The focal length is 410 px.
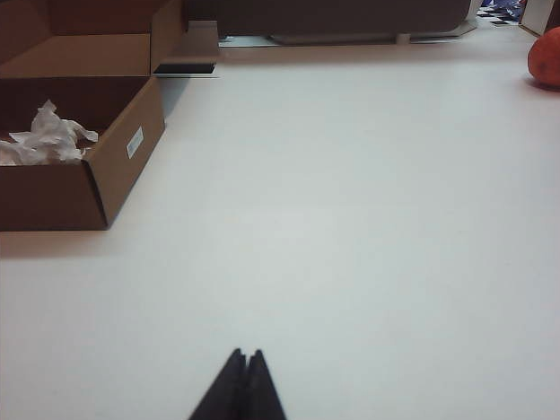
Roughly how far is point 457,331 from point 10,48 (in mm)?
569

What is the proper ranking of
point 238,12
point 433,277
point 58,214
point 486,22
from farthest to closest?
1. point 486,22
2. point 238,12
3. point 58,214
4. point 433,277

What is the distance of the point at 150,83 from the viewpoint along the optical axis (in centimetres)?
42.2

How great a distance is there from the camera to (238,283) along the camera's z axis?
27.9cm

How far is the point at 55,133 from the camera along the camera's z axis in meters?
0.39

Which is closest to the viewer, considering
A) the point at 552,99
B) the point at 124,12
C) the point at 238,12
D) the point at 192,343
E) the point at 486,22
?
the point at 192,343

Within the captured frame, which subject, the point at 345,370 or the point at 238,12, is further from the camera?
the point at 238,12

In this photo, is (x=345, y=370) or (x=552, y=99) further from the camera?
(x=552, y=99)

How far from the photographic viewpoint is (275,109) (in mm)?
509

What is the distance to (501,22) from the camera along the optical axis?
0.82 meters

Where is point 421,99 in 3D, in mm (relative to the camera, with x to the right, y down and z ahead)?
(181, -142, 522)

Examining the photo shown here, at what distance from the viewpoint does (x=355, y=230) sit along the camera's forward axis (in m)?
0.32

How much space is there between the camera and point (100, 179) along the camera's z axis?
310 mm

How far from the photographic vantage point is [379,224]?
12.75 inches

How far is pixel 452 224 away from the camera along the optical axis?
0.32 m

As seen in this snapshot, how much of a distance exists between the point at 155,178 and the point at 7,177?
0.393 ft

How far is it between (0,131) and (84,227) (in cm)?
24.7

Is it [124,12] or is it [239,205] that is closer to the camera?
[239,205]

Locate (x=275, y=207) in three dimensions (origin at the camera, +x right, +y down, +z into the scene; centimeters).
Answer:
(-0.4, -0.2, 34.6)

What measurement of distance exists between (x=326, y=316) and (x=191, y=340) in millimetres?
83

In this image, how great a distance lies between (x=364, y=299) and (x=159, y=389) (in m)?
0.13

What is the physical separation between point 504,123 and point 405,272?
0.28m

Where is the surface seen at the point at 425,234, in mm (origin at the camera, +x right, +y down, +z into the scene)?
(112, 19, 313)
